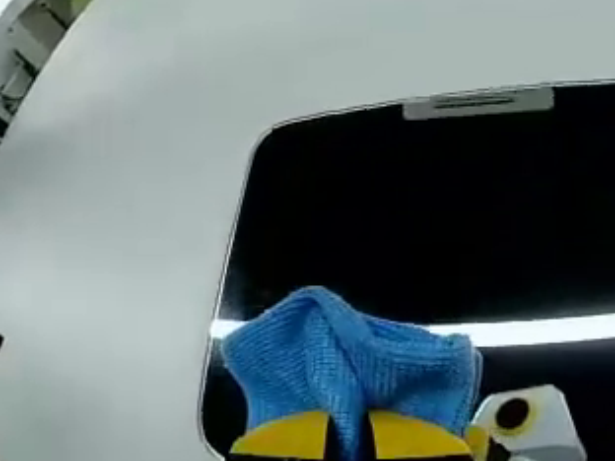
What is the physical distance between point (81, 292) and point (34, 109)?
451mm

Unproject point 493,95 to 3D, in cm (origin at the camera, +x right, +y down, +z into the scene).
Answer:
(8.2, -6.0, 16.3)

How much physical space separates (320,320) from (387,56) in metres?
0.158

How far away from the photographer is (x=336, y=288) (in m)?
0.158

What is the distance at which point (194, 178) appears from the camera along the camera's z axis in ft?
0.774

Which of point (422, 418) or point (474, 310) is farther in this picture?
point (474, 310)

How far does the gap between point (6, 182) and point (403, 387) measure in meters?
0.561

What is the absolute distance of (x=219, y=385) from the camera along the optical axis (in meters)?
0.164

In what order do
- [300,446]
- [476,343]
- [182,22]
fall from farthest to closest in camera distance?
[182,22], [476,343], [300,446]

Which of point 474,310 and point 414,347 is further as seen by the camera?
point 474,310

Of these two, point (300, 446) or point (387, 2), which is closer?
point (300, 446)

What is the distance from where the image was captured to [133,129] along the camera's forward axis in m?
0.302

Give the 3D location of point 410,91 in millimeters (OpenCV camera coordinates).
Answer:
(50, -68, 189)

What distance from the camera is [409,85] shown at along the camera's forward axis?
7.54 inches

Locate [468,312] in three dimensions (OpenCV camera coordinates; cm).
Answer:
(5.4, 2.8, 13.1)

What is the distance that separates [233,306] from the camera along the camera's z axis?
177mm

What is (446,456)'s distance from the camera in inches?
3.18

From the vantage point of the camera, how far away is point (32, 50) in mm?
3381

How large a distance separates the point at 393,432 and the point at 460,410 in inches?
0.91

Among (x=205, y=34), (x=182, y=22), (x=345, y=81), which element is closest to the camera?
(x=345, y=81)

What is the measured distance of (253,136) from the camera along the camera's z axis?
0.748ft

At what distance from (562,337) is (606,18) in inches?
6.78
